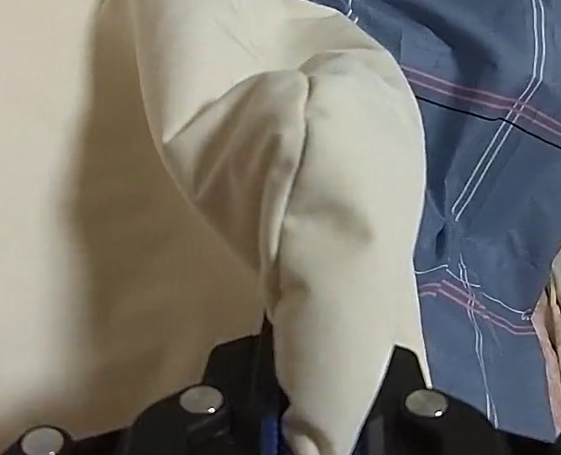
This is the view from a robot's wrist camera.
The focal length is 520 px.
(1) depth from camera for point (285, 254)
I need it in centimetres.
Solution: 8.6 cm.
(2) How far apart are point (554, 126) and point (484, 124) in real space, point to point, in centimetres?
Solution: 13.0 cm.
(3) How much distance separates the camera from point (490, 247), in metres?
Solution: 0.801 m.
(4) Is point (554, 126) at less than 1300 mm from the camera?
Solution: Yes.
